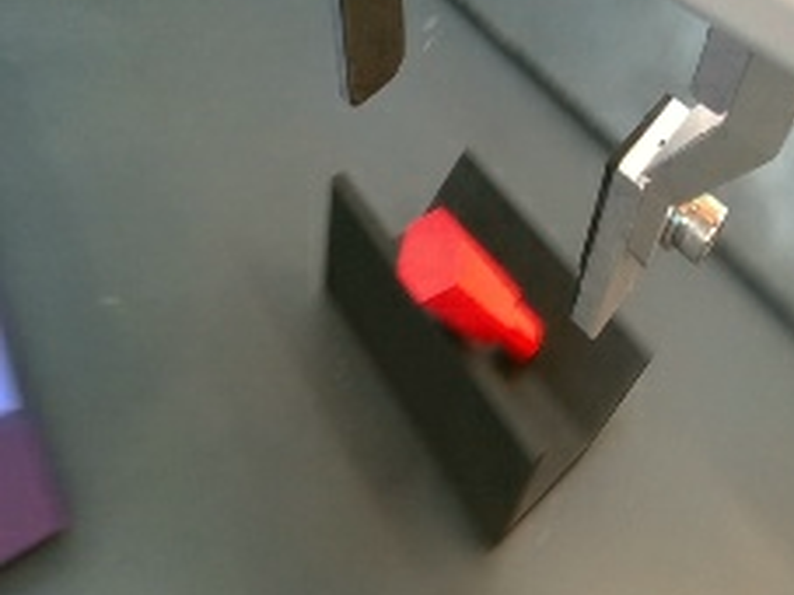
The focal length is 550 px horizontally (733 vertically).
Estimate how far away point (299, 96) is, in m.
0.34
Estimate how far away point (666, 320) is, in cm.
30.5
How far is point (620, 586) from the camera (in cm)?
21.1
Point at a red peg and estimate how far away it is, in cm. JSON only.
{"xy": [442, 267], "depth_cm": 16.5}
